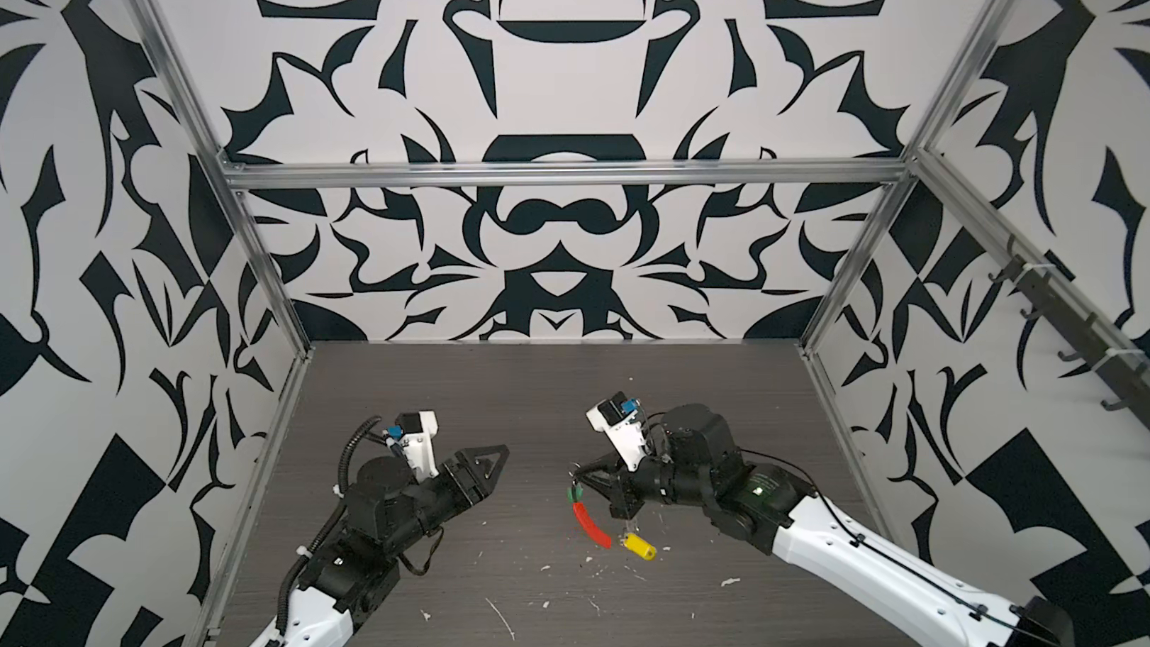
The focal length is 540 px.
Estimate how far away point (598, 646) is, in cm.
82.3
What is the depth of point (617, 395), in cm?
65.3
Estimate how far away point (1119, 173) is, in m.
0.622
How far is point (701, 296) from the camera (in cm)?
119.0
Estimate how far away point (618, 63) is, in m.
0.827
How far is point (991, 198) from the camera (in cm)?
79.2
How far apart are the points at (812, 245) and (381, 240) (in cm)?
87.1
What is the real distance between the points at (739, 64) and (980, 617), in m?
0.801
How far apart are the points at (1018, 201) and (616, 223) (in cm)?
60.1
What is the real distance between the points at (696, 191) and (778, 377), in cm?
46.4
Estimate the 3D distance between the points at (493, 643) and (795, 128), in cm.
98.1
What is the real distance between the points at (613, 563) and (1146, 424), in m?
0.661
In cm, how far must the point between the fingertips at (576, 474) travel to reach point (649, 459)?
11.9
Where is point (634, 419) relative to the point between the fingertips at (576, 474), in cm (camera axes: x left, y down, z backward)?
-6.5, -7.8, 8.0
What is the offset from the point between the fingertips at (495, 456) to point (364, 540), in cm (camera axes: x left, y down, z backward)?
13.0, 7.2, 16.6
